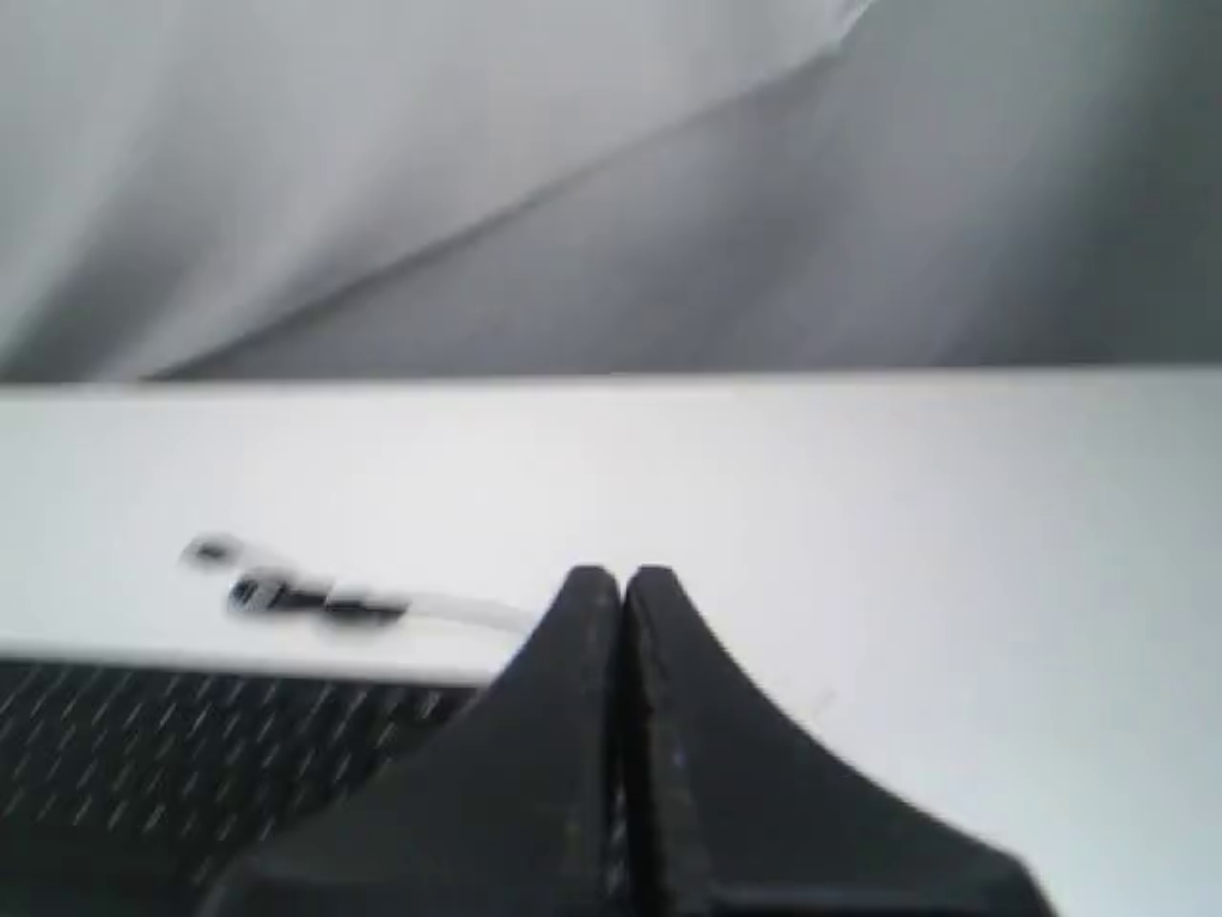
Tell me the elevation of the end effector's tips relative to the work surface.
The drop is 29.0 cm.
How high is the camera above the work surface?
It's 38.5 cm up.
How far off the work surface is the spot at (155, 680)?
Its height is 2.2 cm.
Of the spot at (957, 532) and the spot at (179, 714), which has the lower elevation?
It's the spot at (957, 532).
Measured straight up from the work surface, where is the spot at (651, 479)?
Its height is 0.0 cm.
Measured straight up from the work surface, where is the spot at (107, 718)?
Its height is 2.1 cm.
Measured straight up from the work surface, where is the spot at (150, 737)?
It's 2.1 cm up.
